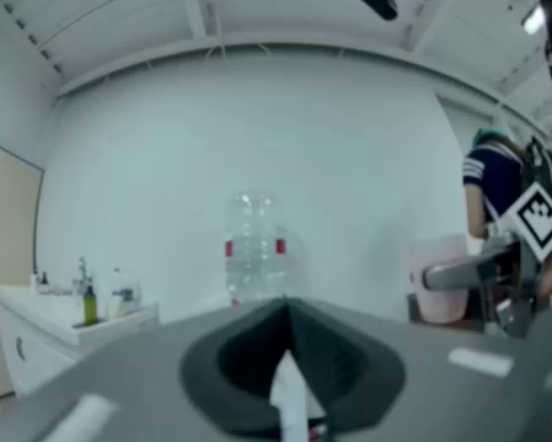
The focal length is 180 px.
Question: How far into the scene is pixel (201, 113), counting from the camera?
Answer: 1.143 m

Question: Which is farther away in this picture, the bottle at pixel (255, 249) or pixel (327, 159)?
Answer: pixel (327, 159)

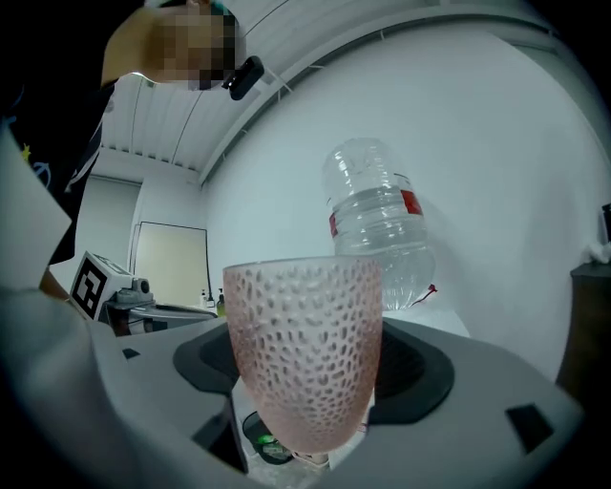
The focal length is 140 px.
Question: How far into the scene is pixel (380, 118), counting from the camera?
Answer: 0.576 m

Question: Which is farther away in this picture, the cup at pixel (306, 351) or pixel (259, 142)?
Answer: pixel (259, 142)

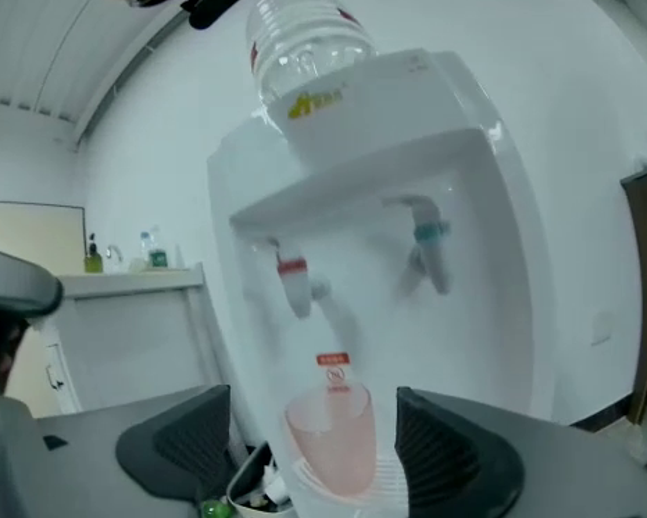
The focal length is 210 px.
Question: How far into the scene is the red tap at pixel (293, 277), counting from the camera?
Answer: 0.165 m

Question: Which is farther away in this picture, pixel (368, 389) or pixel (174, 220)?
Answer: pixel (174, 220)

